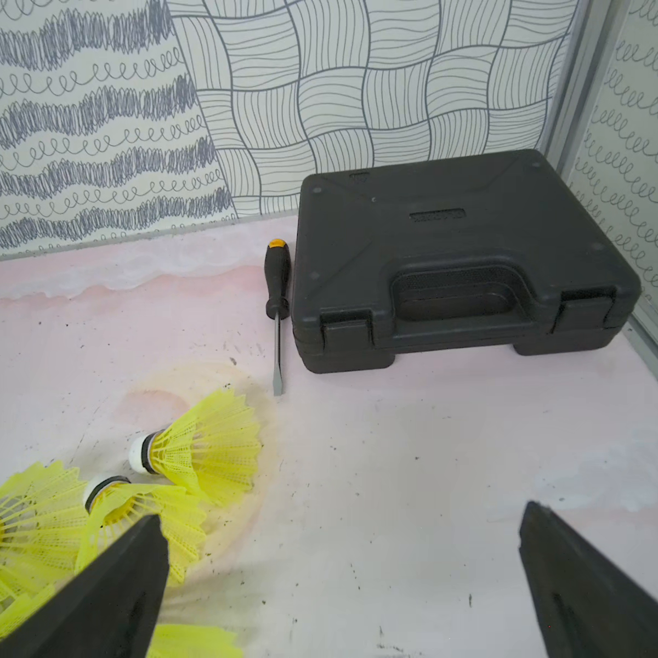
> To push the yellow-green shuttlecock at pixel column 201, row 453 off the nearer of the photo's left and right edges, which side of it do I poke, left or right?
right
> Switching sharp focus from the screwdriver at pixel column 278, row 261 to the yellow-green shuttlecock at pixel column 201, row 453, should the focus distance move farther or nearer?
nearer
